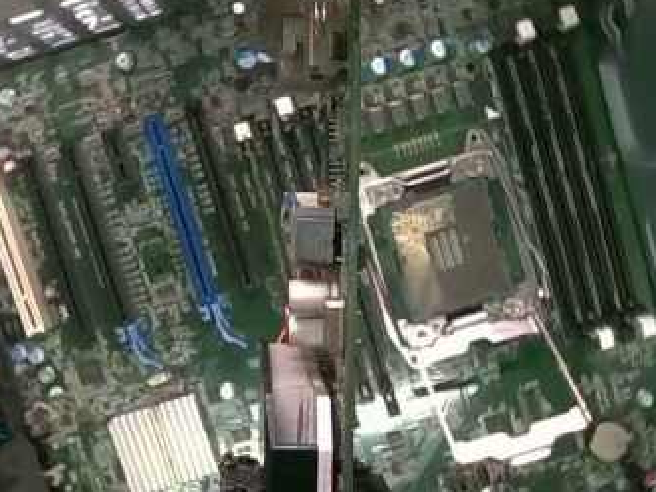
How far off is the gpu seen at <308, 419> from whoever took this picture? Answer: ~5.2 inches
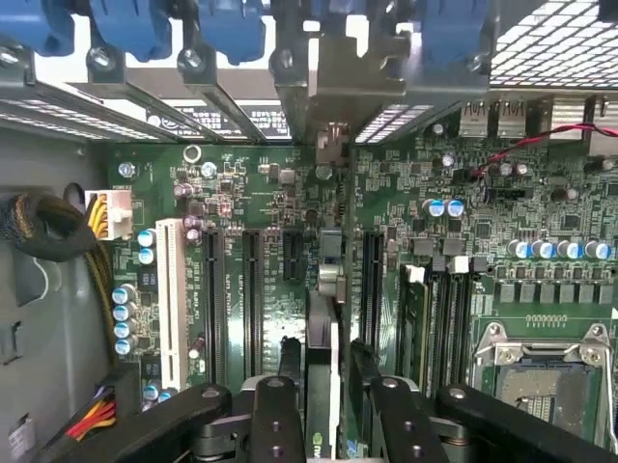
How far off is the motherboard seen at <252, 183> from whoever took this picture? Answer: ~7.7 inches
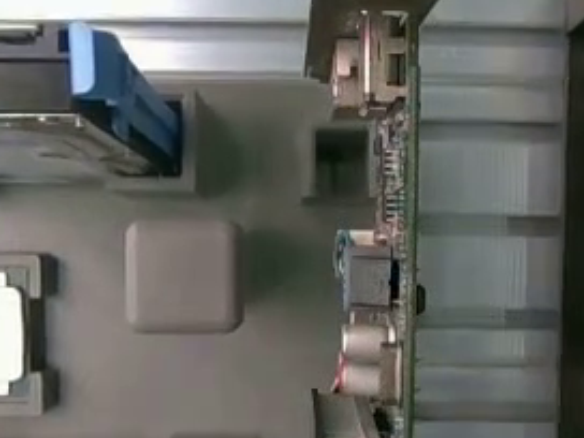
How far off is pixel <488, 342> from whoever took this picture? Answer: ~14.2 inches
